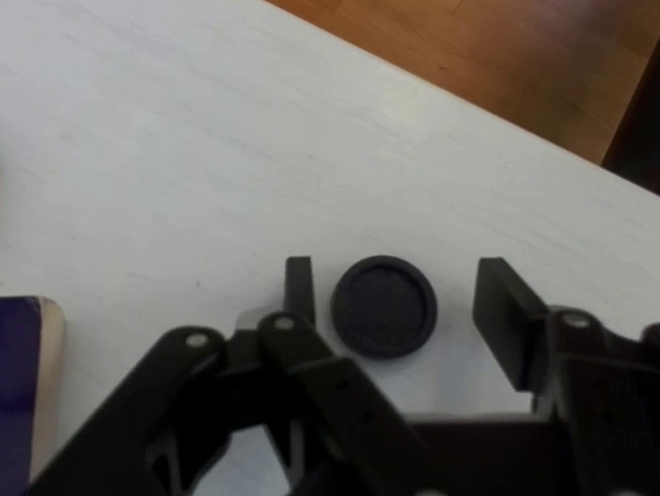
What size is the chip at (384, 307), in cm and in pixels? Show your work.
Actual span ≈ 3.2 cm
Opposite edges: (331, 307), (437, 307)
Span in pixels = 437 − 331 = 106 px
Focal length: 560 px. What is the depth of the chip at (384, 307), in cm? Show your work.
Distance from the camera = focal length × actual span ÷ span in pixels = 560 × 3.2 ÷ 106 = 16.9 cm
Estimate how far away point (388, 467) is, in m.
0.08
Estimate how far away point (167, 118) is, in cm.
19.0
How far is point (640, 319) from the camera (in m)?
0.18
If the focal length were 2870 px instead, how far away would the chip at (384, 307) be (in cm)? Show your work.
Distance from the camera = focal length × actual span ÷ span in pixels = 2870 × 3.2 ÷ 106 = 86.6 cm
